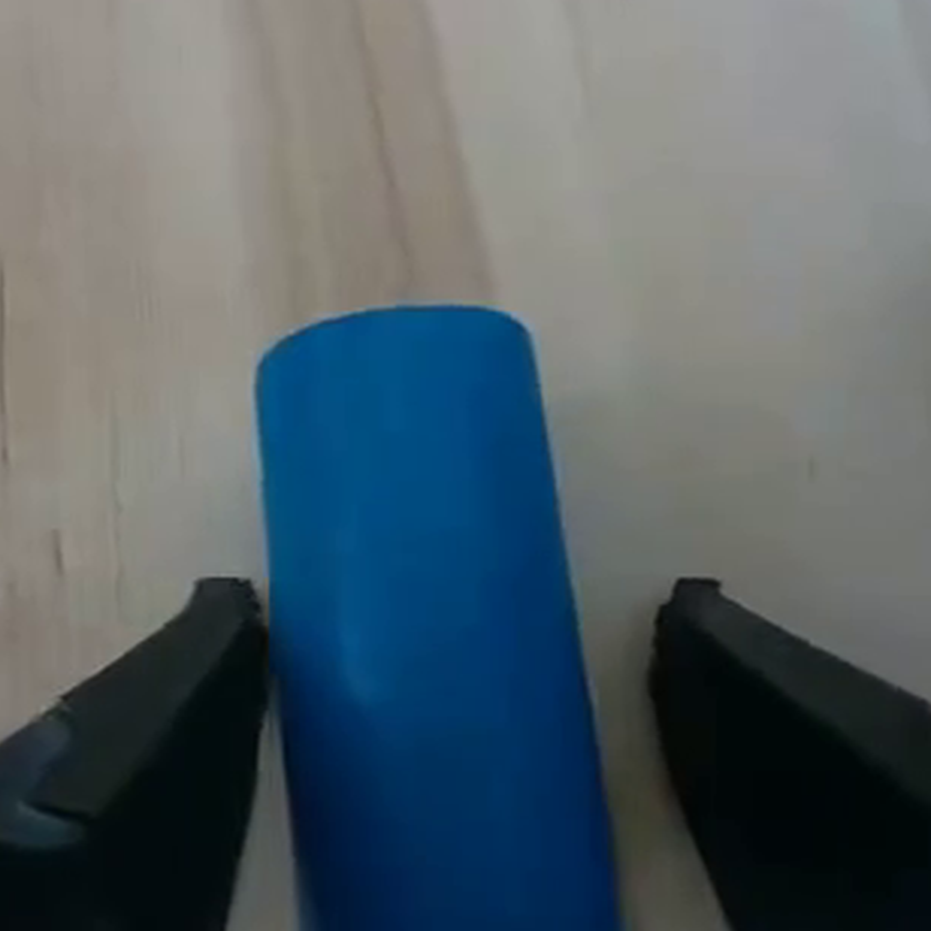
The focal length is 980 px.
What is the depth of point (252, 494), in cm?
11.1
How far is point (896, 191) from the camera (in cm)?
11.8
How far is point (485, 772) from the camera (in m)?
0.077
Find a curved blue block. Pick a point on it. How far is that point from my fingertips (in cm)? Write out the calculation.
Where the fingertips would meet: pixel (464, 625), depth ≈ 11.0 cm
Curved blue block: pixel (436, 717), depth ≈ 7.8 cm
Ahead = object depth - fingertip depth = 7.8 - 11.0 = -3.2 cm
Right of the fingertips ≈ -0.5 cm
Down from the fingertips ≈ 0.2 cm
Total distance = √(ahead² + right² + down²) = √((-3.2)² + (-0.5)² + 0.2²) = 3.2 cm
